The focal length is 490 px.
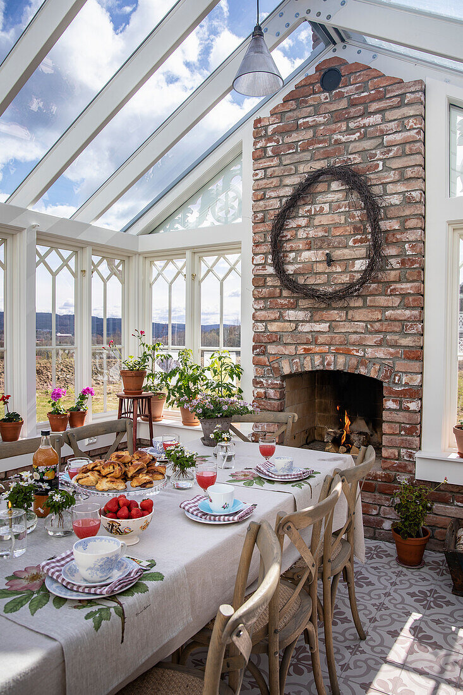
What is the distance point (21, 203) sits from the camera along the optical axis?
3.66 metres

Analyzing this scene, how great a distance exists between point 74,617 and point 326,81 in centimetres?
362

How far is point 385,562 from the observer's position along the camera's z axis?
3.01 m

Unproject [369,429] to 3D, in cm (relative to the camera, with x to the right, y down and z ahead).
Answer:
(112, 67, 396)

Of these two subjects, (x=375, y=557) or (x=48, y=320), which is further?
(x=48, y=320)

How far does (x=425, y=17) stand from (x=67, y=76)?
2194 millimetres

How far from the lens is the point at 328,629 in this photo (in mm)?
1961

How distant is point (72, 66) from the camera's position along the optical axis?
3.03m

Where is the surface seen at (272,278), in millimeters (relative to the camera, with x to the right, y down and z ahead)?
(314, -524, 3711)

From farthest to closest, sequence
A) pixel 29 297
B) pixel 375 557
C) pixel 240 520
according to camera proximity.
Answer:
pixel 29 297, pixel 375 557, pixel 240 520

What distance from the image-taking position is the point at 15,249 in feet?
12.1

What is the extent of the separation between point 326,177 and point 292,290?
0.83m

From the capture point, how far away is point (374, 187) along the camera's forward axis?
3279mm

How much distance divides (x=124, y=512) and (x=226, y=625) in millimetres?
671

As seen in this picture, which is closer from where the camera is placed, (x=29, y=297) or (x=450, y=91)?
(x=450, y=91)

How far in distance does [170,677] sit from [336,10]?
11.9 ft

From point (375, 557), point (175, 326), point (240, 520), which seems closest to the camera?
point (240, 520)

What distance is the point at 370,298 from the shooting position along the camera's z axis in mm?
3283

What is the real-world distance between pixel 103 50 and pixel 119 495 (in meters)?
2.79

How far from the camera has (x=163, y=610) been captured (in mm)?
1178

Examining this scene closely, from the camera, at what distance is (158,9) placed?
117 inches

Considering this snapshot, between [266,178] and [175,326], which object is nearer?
[266,178]

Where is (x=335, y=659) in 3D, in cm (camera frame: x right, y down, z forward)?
(45, 135, 210)
